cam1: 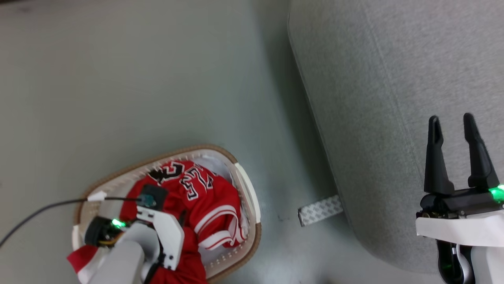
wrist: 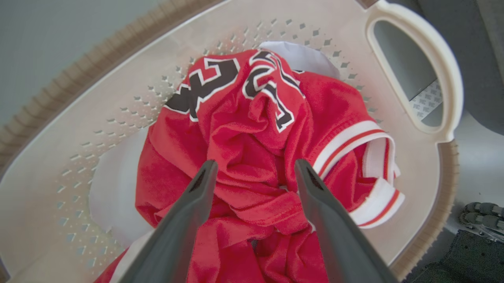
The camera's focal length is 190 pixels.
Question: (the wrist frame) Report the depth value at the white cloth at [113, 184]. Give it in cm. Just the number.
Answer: 18.9

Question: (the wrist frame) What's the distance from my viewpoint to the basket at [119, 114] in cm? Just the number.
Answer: 15.7

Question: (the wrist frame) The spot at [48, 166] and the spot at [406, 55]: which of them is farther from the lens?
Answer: spot at [406, 55]

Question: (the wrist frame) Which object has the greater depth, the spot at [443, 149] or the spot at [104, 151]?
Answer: spot at [104, 151]

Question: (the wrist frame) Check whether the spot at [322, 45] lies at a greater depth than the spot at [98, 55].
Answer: yes

